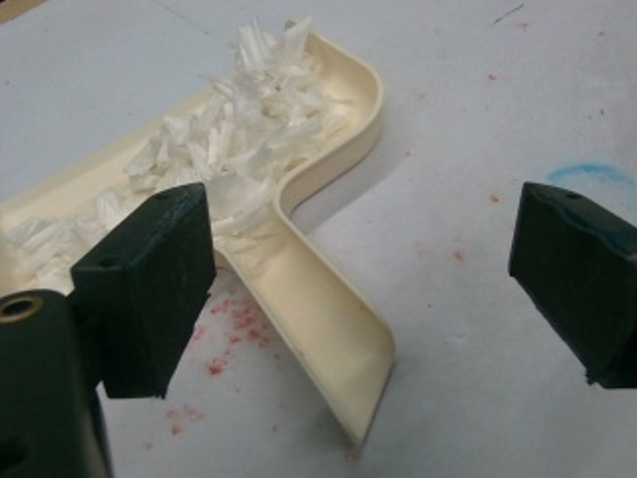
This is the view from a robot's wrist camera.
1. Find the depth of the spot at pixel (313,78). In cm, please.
Approximately 20 cm
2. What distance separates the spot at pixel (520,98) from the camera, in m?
Approximately 0.19 m
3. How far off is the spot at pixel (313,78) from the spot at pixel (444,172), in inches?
Approximately 3 in
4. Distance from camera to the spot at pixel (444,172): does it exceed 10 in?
Nope
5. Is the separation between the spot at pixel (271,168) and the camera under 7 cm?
Nope
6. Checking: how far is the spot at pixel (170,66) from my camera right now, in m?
Approximately 0.25 m
